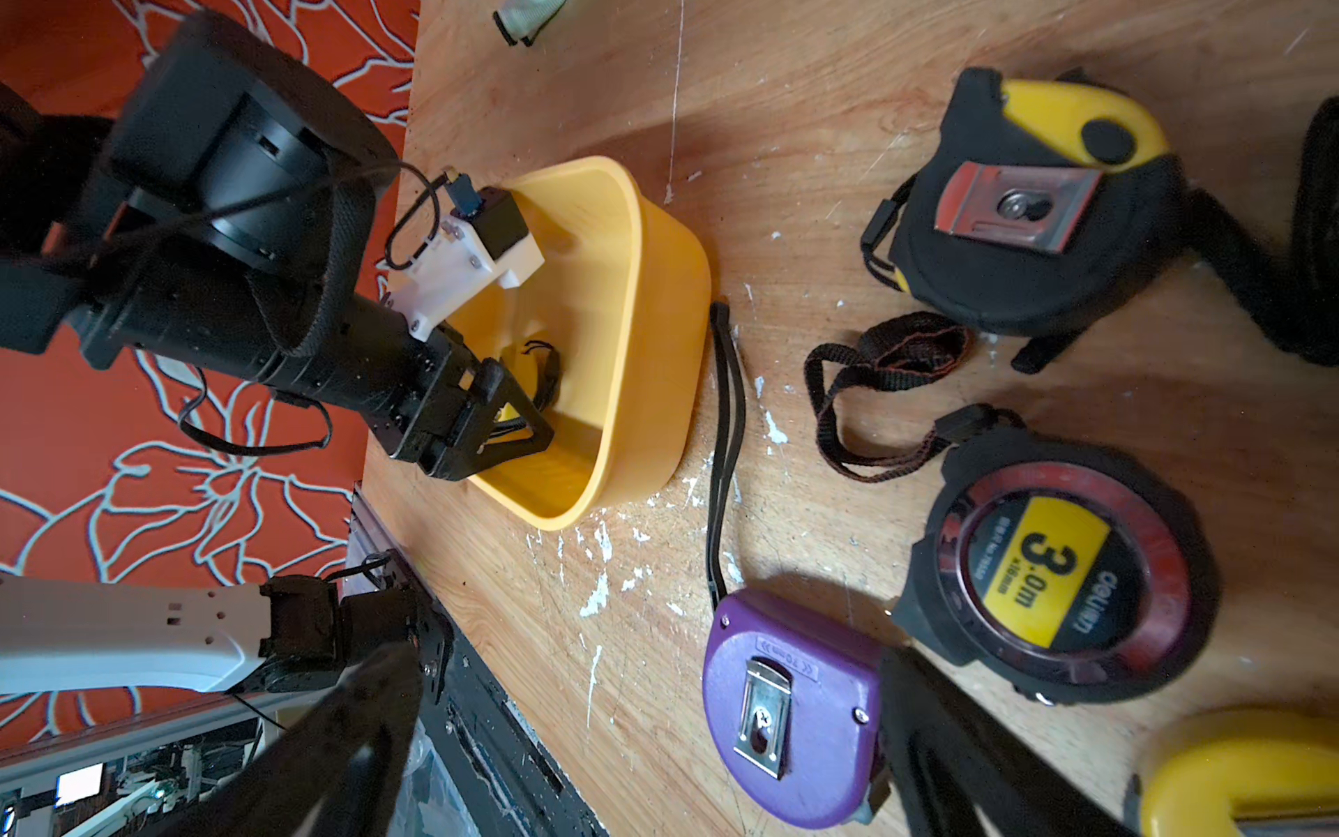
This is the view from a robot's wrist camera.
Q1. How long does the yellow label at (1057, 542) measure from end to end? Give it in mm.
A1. 34

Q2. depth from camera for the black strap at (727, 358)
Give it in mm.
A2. 227

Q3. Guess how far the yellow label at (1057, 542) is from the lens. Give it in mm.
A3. 115

